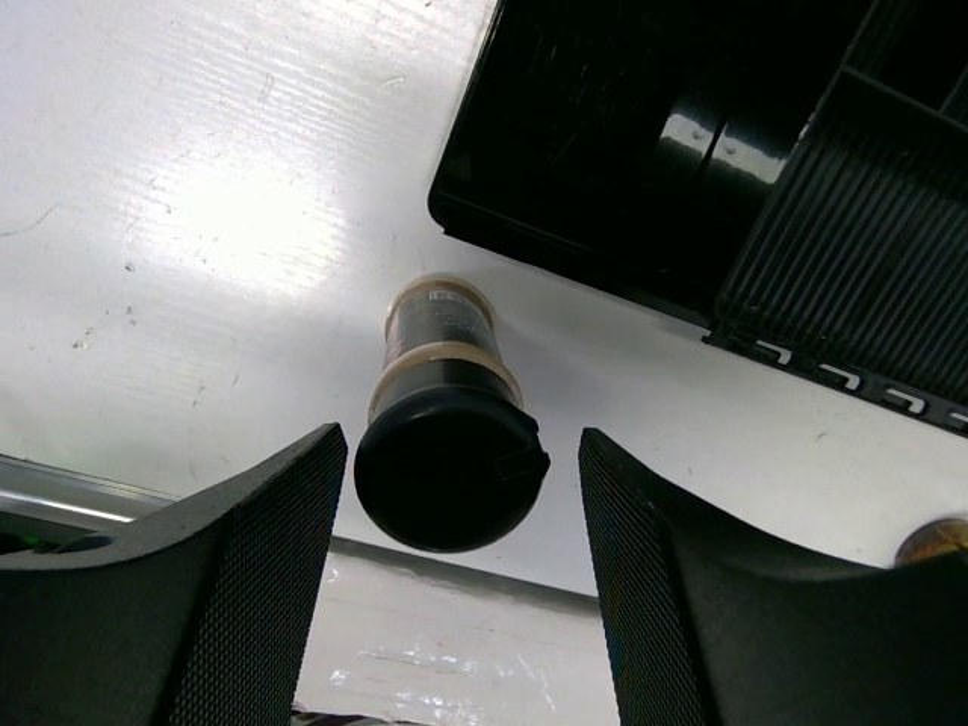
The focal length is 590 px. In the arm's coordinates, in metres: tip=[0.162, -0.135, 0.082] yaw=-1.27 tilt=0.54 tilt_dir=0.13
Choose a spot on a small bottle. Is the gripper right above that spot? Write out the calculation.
Small bottle: pixel (451, 462)
Where the gripper would land: (458, 437)
Error right in the picture: about -0.003 m
Error up in the picture: about 0.010 m, ignoring height (the point only appears below the landing spot because of the viewpoint)
Picture right, in the arm's axes = (cos(yaw), sin(yaw)) = (cos(-1.27), sin(-1.27)) = (0.296, -0.955)
Picture up, in the arm's axes = (-sin(yaw), cos(yaw)) = (0.955, 0.296)
Move = error right * picture right + error up * picture up = -0.003 * (0.296, -0.955) + 0.010 * (0.955, 0.296) = (0.009, 0.006) m
Target = tip + move = (0.162, -0.135) + (0.009, 0.006) = (0.171, -0.129) m
Length of the move = sqrt(0.009^2 + 0.006^2) = 0.011 m
Lined up (within 0.02 m)? 0.011 < 0.02, so yes
